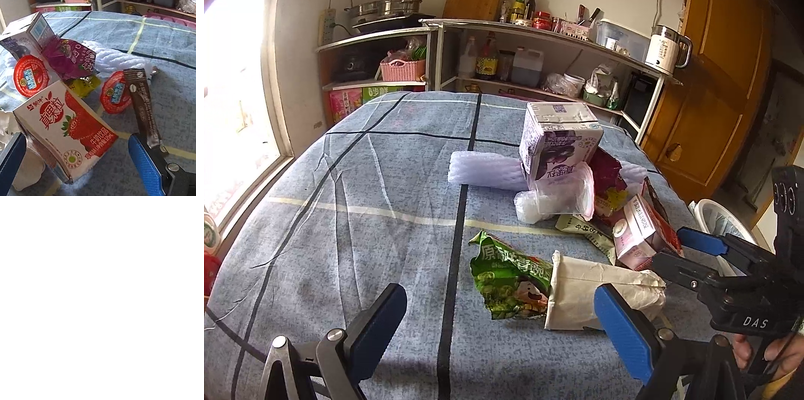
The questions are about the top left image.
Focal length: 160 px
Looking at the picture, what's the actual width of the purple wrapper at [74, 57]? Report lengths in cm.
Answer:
6.0
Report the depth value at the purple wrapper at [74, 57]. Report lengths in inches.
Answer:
6.5
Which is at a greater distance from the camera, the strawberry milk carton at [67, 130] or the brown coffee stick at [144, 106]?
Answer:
brown coffee stick
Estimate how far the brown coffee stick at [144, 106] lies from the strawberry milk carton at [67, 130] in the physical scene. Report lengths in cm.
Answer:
7.6
